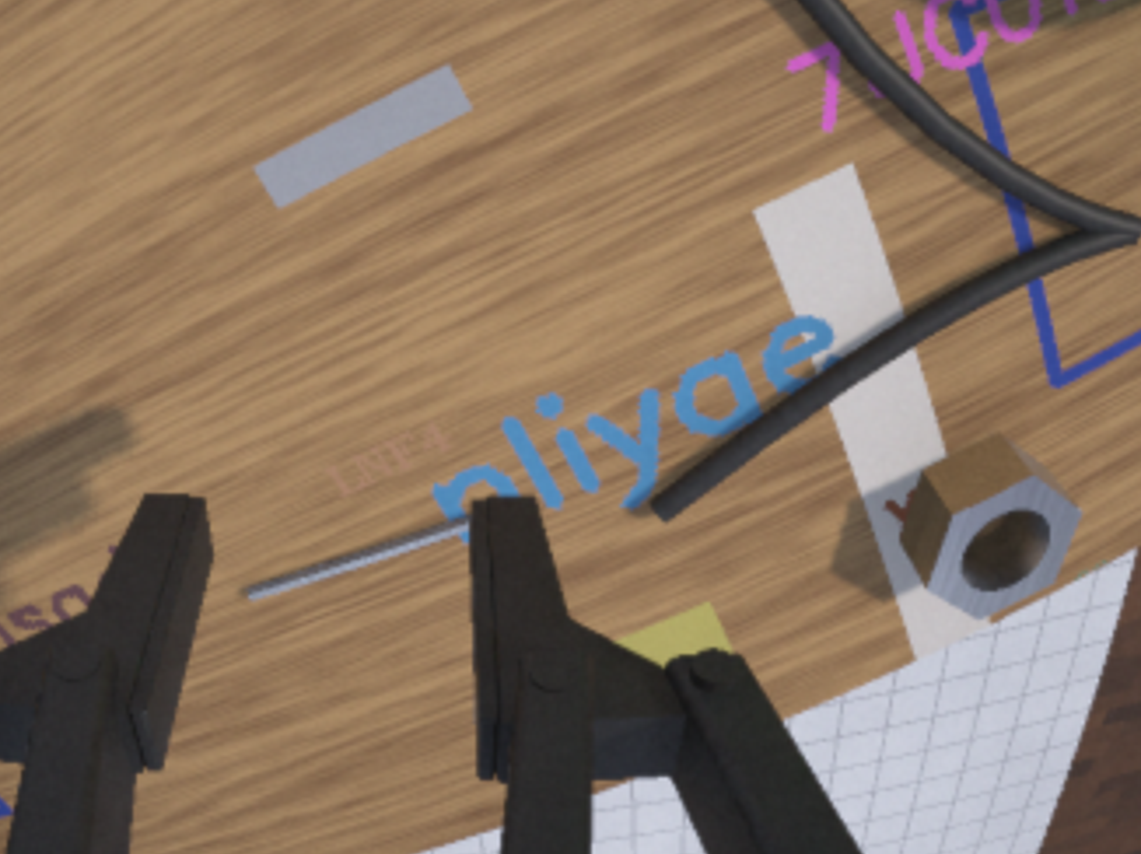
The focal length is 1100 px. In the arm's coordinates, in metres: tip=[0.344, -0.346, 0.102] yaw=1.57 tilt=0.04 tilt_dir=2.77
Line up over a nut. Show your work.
Nut: at (1002, 551)
Where the gripper would land: (364, 285)
Gap right in the image ~ 0.134 m
Gap up in the image ~ -0.060 m
Image right, in the arm's axes = (cos(yaw), sin(yaw)) = (cos(1.57), sin(1.57)) = (0.001, 1.000)
Image up, in the arm's axes = (-sin(yaw), cos(yaw)) = (-1.000, 0.001)
Move = gap right * image right + gap up * image up = 0.134 * (0.001, 1.000) + (-0.060) * (-1.000, 0.001) = (0.060, 0.134) m
Target = tip + move = (0.344, -0.346) + (0.060, 0.134) = (0.404, -0.212) m
Distance to move = sqrt(0.060**2 + 0.134**2) = 0.147 m
Already lined up (within 0.02 m)? 0.147 >= 0.02, so no
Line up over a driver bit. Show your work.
Driver bit: at (358, 558)
Where the gripper would land: (364, 285)
Gap right in the image ~ -0.003 m
Gap up in the image ~ -0.057 m
Image right, in the arm's axes = (cos(yaw), sin(yaw)) = (cos(1.57), sin(1.57)) = (0.001, 1.000)
Image up, in the arm's axes = (-sin(yaw), cos(yaw)) = (-1.000, 0.001)
Move = gap right * image right + gap up * image up = -0.003 * (0.001, 1.000) + (-0.057) * (-1.000, 0.001) = (0.057, -0.003) m
Target = tip + move = (0.344, -0.346) + (0.057, -0.003) = (0.401, -0.349) m
Distance to move = sqrt(0.057**2 + (-0.003)**2) = 0.057 m
Already lined up (within 0.02 m)? 0.057 >= 0.02, so no
